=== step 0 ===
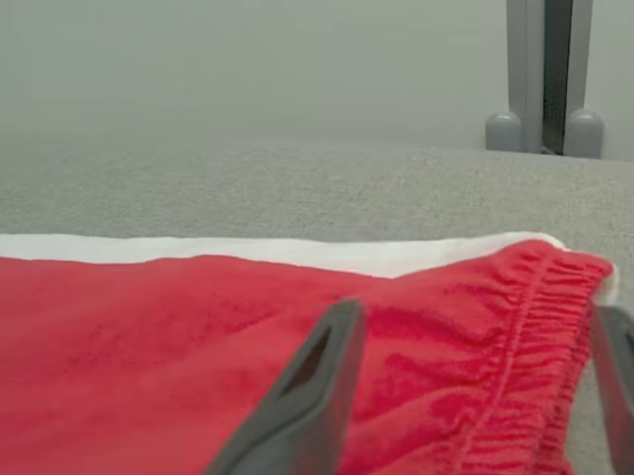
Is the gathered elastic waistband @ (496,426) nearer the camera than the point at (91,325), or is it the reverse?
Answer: the gathered elastic waistband @ (496,426)
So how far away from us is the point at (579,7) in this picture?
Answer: 19.7 inches
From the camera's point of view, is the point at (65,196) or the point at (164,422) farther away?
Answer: the point at (65,196)
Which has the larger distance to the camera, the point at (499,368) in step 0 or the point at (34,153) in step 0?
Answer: the point at (34,153) in step 0
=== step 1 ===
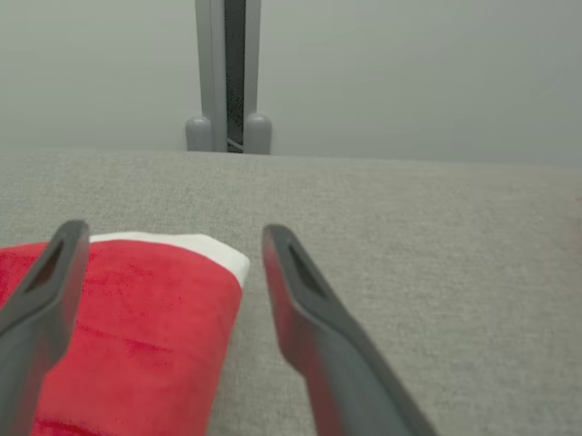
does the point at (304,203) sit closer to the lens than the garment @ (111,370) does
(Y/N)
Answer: N
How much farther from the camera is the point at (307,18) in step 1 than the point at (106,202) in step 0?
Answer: 8.8 inches
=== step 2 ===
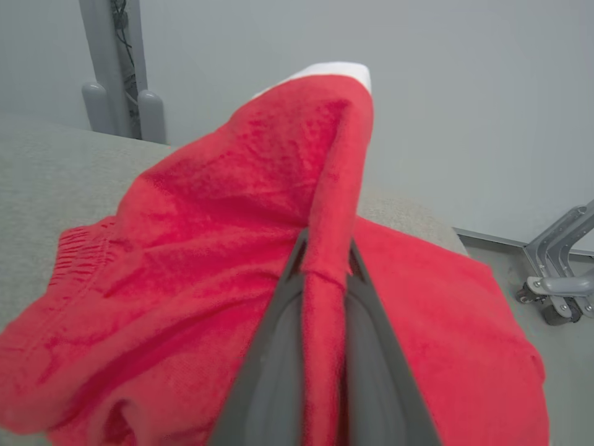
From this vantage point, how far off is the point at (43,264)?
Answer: 6.6 inches
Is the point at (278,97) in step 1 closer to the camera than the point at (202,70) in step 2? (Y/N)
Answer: N
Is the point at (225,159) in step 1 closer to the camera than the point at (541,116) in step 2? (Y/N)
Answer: Y
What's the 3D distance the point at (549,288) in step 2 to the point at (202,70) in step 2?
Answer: 34.9 inches
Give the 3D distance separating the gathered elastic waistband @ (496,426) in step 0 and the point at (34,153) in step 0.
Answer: 14.5 inches
